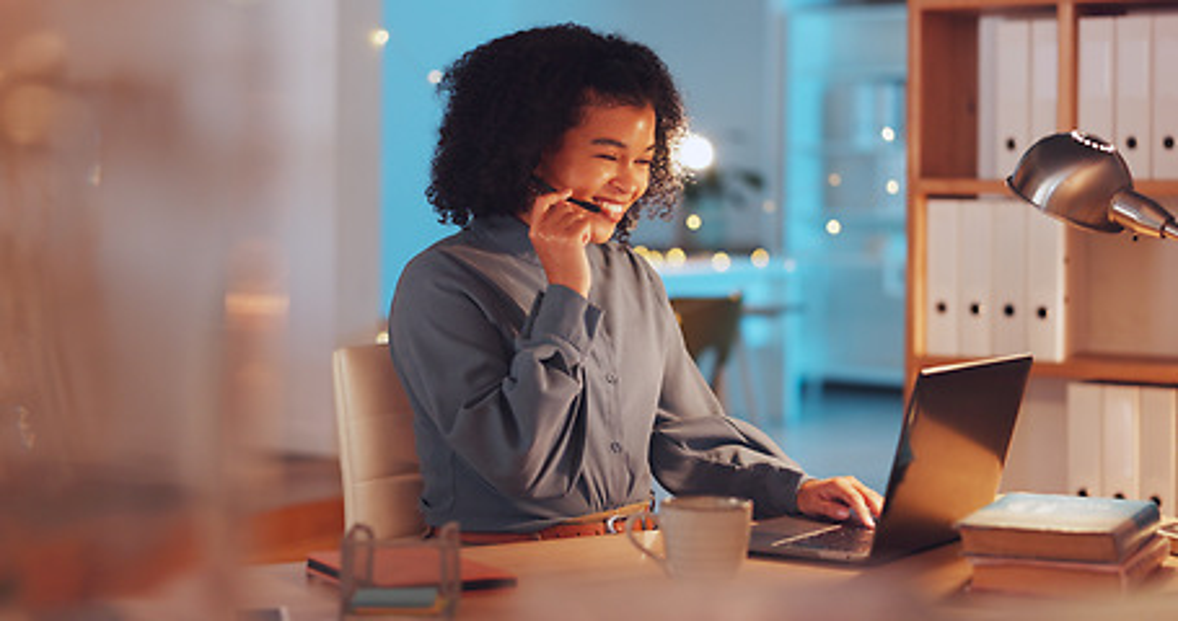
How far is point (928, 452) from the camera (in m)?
1.459
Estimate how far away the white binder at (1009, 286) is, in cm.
297.5
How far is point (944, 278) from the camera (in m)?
3.043
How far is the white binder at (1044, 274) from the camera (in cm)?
293.6
